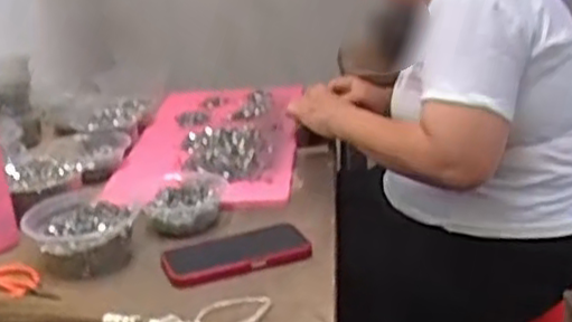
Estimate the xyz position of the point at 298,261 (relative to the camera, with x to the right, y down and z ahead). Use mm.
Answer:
(14, 115, 891)

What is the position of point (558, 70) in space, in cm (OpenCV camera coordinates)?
(40.5, -13.4, 115.6)

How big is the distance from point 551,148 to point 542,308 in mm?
289

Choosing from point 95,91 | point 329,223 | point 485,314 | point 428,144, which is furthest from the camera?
point 95,91

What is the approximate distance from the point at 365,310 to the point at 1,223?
2.033 ft

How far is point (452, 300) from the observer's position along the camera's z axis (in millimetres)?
1277

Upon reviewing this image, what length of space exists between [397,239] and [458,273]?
0.115 m

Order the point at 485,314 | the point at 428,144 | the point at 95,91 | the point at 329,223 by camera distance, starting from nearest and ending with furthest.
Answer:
the point at 329,223
the point at 428,144
the point at 485,314
the point at 95,91

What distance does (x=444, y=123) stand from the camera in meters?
1.152

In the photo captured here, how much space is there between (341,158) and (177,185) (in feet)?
1.682

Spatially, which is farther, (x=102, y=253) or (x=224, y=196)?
(x=224, y=196)

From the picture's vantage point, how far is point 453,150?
1207mm

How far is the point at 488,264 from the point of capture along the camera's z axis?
123.4 centimetres

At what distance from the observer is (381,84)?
1.443m

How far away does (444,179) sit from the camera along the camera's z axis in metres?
1.101

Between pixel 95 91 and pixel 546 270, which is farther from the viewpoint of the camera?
pixel 95 91

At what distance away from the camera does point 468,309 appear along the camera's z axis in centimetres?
128.1

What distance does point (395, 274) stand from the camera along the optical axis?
1267 mm

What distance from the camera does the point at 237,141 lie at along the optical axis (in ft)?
4.133

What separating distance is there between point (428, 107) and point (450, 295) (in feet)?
1.091

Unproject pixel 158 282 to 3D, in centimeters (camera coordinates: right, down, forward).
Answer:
(-14.1, 13.4, 85.2)

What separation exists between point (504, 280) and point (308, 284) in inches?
20.68

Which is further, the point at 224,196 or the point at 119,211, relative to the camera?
the point at 224,196
